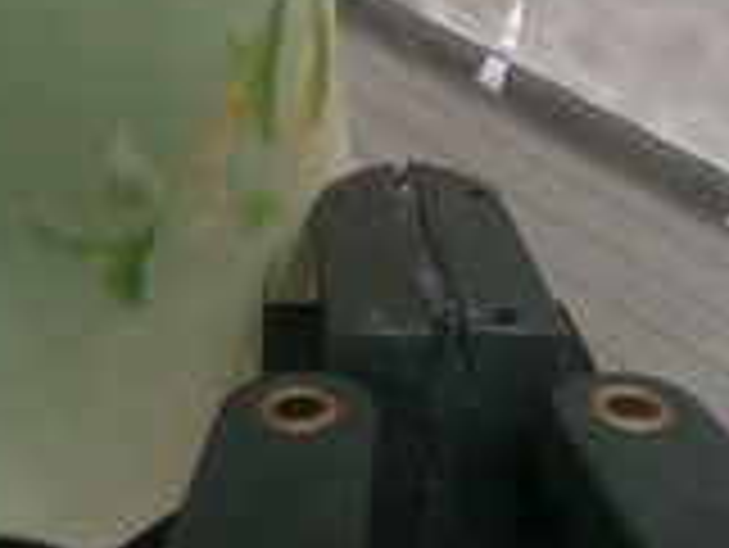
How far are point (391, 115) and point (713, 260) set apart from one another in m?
0.074

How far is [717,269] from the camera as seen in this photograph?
19.8cm

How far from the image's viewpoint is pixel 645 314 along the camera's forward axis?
0.195 metres

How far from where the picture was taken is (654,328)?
0.194 m

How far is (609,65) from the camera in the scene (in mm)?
206

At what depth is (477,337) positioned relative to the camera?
0.080 metres

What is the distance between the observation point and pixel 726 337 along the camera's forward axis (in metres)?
0.192

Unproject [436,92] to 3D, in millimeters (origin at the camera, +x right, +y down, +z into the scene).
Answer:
(16, -41, 221)

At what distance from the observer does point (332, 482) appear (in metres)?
0.065

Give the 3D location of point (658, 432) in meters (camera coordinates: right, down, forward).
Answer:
(0.020, 0.011, 0.071)

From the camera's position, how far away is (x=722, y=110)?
0.641ft

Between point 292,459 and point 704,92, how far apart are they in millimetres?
153

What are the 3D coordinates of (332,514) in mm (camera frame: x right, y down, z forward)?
(-2, 15, 63)

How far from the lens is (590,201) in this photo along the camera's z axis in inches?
8.14
